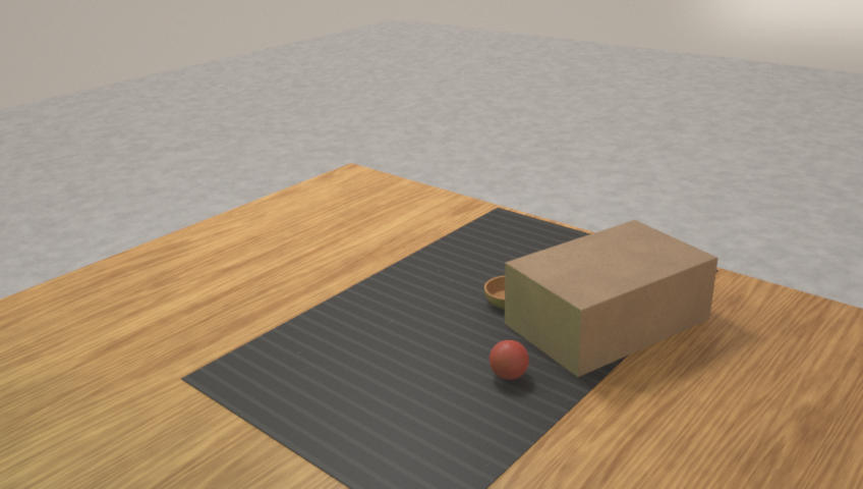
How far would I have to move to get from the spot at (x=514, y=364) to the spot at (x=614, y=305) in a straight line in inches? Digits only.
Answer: 4.9
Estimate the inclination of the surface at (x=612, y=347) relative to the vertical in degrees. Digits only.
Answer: 0
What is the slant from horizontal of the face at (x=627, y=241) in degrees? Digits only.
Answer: 0
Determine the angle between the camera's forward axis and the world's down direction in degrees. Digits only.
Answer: 64
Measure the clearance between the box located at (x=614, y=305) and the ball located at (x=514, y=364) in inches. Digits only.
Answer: 1.5
